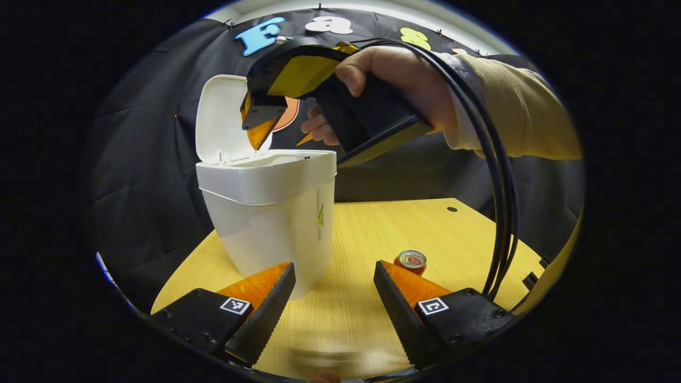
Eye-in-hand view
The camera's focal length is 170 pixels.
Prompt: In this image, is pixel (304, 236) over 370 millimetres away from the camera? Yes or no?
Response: no

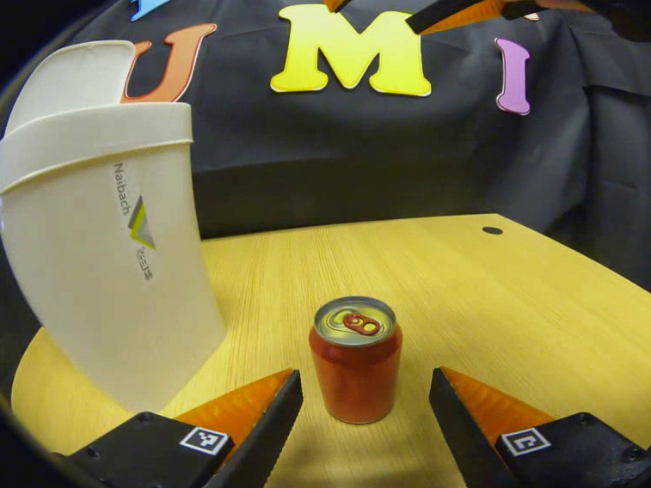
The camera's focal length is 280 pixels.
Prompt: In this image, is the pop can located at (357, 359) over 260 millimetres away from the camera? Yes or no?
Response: no

